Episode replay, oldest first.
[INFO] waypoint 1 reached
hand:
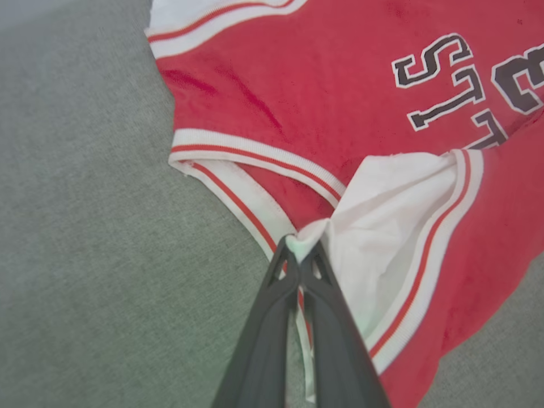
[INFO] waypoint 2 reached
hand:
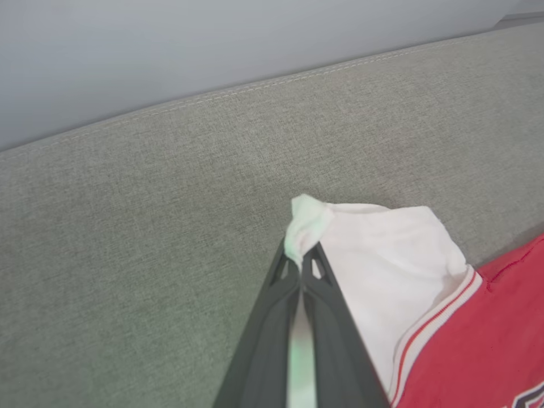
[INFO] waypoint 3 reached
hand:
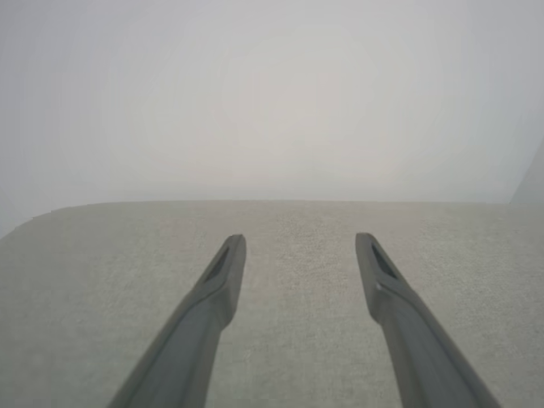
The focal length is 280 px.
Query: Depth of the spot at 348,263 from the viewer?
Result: Roughly 0.31 m.
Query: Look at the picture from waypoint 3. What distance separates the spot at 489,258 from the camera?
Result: Roughly 0.31 m.
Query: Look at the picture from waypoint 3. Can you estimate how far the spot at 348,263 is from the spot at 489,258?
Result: Roughly 0.17 m.
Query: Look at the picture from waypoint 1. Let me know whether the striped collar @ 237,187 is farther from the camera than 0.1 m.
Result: Yes.
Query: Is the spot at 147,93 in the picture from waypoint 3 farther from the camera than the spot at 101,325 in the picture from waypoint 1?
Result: Yes.
